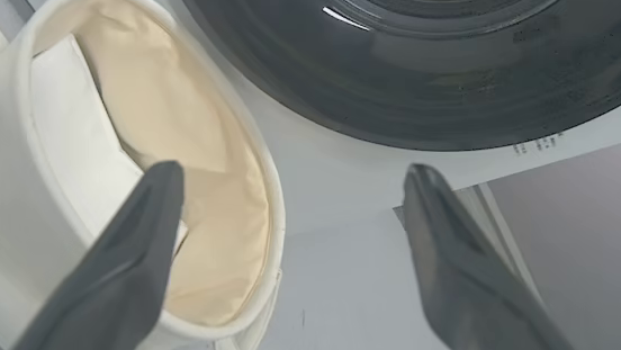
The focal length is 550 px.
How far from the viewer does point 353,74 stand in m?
0.485

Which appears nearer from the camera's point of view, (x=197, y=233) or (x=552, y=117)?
(x=552, y=117)

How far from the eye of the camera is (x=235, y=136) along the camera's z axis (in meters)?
0.581

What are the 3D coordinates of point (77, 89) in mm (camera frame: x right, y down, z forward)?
(-222, -82, 520)

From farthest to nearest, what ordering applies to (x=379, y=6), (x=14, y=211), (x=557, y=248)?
(x=557, y=248), (x=379, y=6), (x=14, y=211)

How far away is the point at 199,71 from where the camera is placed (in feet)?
1.798

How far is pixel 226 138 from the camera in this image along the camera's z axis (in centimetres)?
58.4

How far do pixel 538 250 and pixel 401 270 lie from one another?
0.668 meters

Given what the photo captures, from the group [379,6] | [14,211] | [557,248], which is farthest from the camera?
[557,248]

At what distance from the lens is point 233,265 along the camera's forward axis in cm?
54.3

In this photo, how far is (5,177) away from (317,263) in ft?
2.213

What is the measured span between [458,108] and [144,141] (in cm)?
33.1

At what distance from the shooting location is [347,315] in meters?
1.028

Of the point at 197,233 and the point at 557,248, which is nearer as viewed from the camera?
the point at 197,233

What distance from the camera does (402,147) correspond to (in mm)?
509

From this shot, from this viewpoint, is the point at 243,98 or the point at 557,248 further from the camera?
the point at 557,248

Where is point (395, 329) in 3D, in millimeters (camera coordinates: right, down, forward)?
(175, 313, 1169)

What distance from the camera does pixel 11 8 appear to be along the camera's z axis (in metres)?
0.609

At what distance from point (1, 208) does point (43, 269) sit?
53 mm

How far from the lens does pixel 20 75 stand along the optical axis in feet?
1.171

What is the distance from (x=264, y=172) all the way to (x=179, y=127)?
10.3 centimetres

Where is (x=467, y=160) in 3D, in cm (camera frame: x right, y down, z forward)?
(15.3, -1.5, 53.9)

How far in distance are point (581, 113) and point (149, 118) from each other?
412mm
